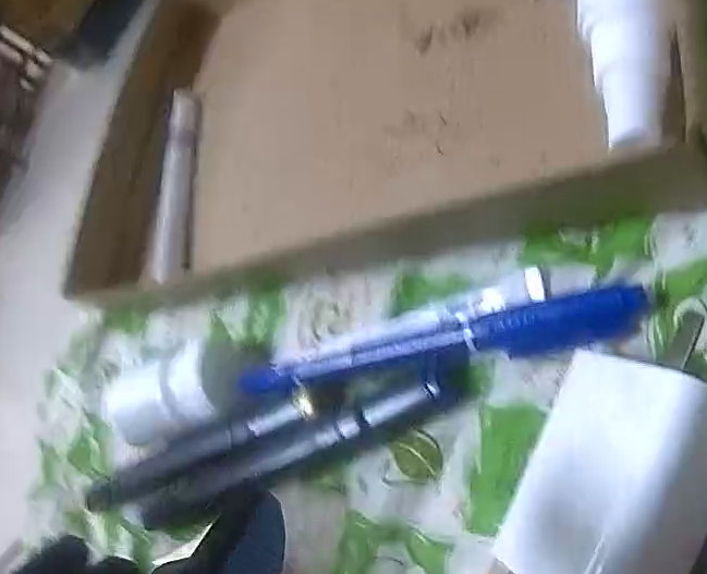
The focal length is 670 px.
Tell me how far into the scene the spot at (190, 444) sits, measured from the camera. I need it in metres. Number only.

0.244

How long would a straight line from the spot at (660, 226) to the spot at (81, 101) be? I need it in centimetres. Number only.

272.7

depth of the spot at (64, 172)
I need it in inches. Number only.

89.8

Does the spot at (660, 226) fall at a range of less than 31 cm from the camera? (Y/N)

Y

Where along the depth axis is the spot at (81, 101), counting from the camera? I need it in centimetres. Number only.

249.7

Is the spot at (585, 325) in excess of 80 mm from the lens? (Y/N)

Y

